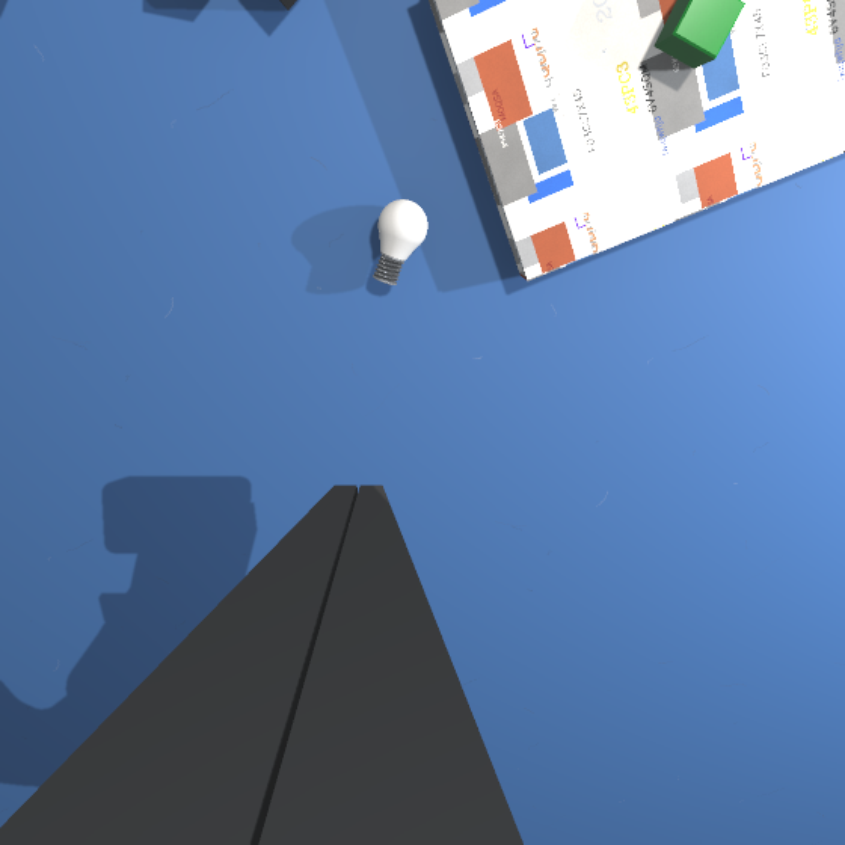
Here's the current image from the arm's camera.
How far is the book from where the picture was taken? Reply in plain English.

26.9 cm, roughly.

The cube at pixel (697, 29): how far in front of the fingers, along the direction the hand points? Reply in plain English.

Looks like 18.7 cm.

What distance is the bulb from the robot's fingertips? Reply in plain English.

Roughly 21.1 cm.

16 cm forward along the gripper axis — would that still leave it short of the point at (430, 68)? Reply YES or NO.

YES

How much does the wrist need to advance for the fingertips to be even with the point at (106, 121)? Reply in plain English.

Estimated 23.2 cm.

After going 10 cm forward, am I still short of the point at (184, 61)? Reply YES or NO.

YES

